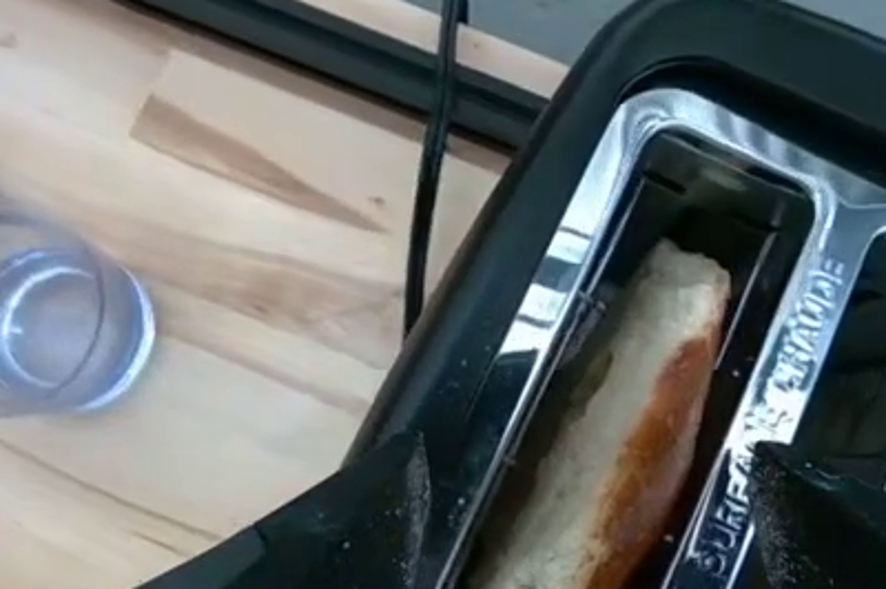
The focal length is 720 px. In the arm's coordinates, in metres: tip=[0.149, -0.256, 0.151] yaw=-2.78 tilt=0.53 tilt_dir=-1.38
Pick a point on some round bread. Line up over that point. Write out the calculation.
Round bread: at (608, 459)
Spot straight below the gripper: (573, 467)
Error right in the image ≈ 0.006 m
Error up in the image ≈ 0.001 m
Image right, in the arm's axes = (cos(yaw), sin(yaw)) = (cos(-2.78), sin(-2.78)) = (-0.935, -0.354)
Image up, in the arm's axes = (-sin(yaw), cos(yaw)) = (0.354, -0.935)
Move = error right × image right + error up × image up = 0.006 × (-0.935, -0.354) + 0.001 × (0.354, -0.935) = (-0.005, -0.003) m
Goal = tip + move = (0.149, -0.256) + (-0.005, -0.003) = (0.144, -0.259) m
Distance to move = √((-0.005)² + (-0.003)²) = 0.006 m
Already lined up (within 0.02 m)? 0.006 < 0.02, so yes
